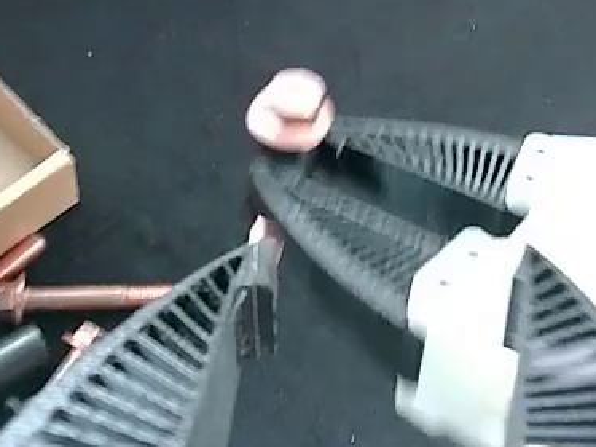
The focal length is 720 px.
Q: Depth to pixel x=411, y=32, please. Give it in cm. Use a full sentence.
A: Relative to the camera, pixel x=411, y=32 sits at a depth of 47.7 centimeters.
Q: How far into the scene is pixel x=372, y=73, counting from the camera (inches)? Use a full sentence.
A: Pixel x=372, y=73 sits 17.7 inches from the camera.
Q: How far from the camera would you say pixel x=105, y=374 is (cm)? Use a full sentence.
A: The distance from the camera to pixel x=105, y=374 is 10.1 centimeters.
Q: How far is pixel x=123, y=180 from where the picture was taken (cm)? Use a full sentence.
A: The z-distance from the camera to pixel x=123, y=180 is 38.3 centimeters.
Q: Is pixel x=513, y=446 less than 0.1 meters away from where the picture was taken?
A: yes
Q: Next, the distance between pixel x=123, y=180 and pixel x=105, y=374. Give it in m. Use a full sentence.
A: A string stretched from pixel x=123, y=180 to pixel x=105, y=374 would measure 0.292 meters.
